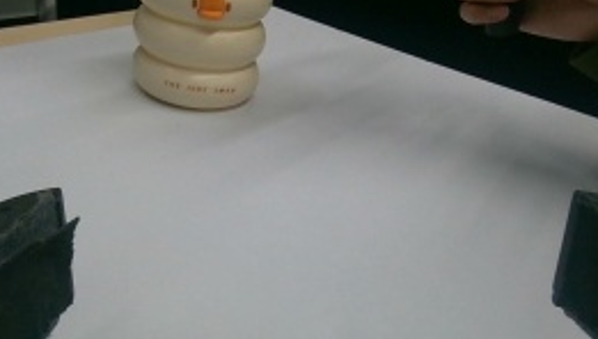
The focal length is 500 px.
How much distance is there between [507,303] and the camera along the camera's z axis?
27.3cm

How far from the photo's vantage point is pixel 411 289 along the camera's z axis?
266 millimetres

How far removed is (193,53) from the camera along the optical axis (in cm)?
35.5

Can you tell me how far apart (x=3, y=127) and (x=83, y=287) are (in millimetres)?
156

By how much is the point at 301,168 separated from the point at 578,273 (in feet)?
0.870

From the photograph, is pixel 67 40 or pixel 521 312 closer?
pixel 521 312

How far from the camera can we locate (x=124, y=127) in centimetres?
34.3

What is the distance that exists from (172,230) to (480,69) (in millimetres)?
496

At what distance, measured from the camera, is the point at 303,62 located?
0.526m

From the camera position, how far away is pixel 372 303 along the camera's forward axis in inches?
9.87

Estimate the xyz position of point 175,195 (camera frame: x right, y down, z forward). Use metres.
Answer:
(-0.073, 0.016, 0.289)

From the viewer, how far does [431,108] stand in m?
0.489

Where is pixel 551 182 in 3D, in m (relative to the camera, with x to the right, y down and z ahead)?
(0.200, 0.010, 0.408)

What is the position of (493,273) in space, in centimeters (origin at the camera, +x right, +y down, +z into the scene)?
(11.2, 6.0, 29.2)

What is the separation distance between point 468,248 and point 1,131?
0.302 metres

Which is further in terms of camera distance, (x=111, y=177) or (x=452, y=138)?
(x=452, y=138)

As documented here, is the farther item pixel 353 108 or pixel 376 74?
pixel 376 74

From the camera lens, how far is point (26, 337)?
69 millimetres

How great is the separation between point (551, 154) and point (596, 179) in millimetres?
42

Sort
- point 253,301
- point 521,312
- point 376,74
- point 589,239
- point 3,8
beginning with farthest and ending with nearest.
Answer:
point 3,8
point 376,74
point 521,312
point 253,301
point 589,239

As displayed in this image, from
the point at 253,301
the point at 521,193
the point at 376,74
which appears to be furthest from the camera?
the point at 376,74

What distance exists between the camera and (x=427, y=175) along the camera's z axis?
1.233ft

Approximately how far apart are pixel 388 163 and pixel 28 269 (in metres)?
0.328
